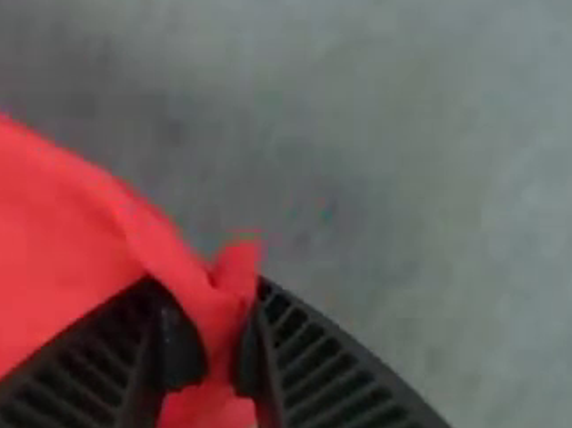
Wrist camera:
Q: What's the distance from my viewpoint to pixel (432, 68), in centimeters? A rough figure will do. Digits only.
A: 34
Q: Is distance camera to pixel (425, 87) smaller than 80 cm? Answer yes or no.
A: yes
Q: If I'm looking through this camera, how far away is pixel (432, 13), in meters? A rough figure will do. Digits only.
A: 0.34
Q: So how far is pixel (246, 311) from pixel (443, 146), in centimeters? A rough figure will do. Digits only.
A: 22
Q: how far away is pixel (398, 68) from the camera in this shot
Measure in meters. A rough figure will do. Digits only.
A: 0.33
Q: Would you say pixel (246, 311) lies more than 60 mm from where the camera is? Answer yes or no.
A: yes
